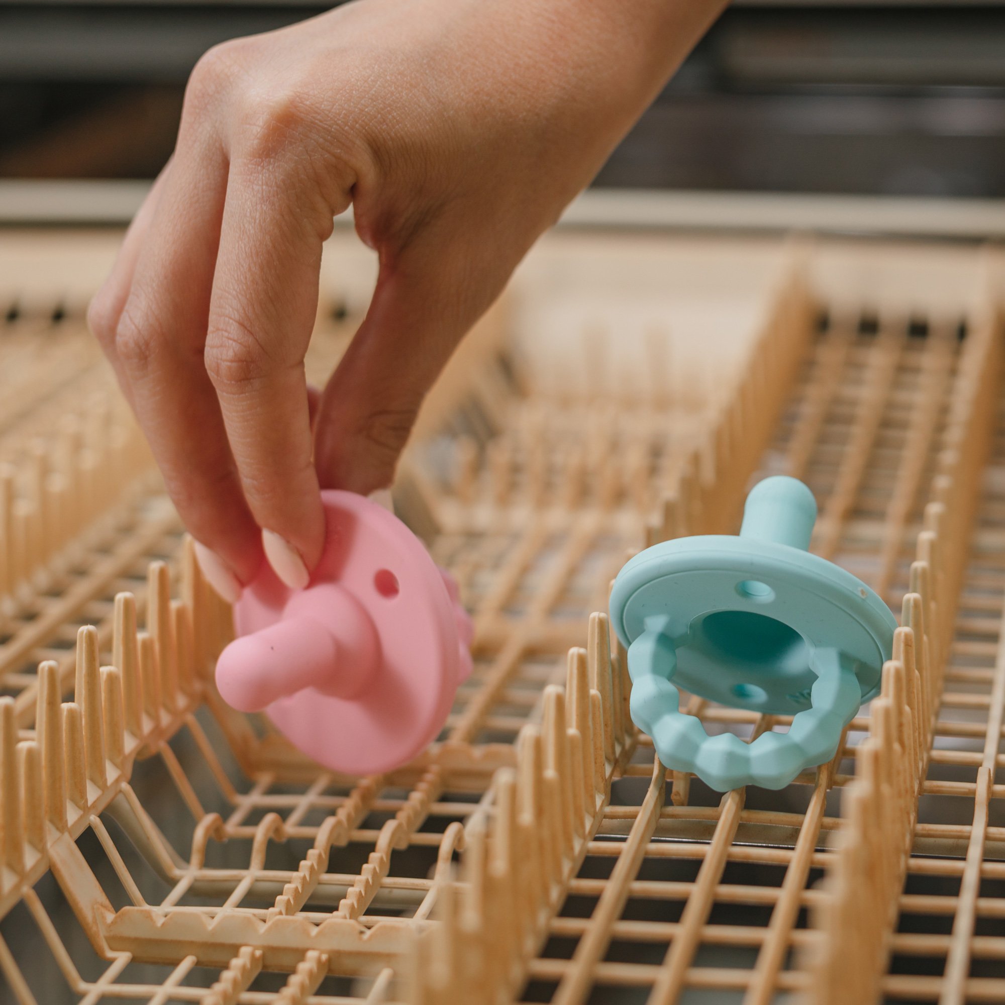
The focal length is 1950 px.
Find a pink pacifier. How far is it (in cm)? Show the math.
Position in the image: (353, 644)
Opposite edges: (312, 757), (395, 517)
Size in pixels = sqrt((395 - 312)^2 + (757 - 517)^2) = 254 px
True size ≈ 4.1 cm
Distance from the camera = focal length * true size / size in pixels = 1950 * 4.1 / 254 = 31.5 cm
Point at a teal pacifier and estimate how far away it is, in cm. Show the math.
Position in the image: (749, 640)
Opposite edges: (734, 788), (768, 480)
Size in pixels = sqrt((768 - 734)^2 + (788 - 480)^2) = 310 px
True size ≈ 4.6 cm
Distance from the camera = focal length * true size / size in pixels = 1950 * 4.6 / 310 = 28.9 cm
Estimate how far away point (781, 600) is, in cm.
28.7
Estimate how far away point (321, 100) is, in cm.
30.8
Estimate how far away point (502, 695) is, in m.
0.369
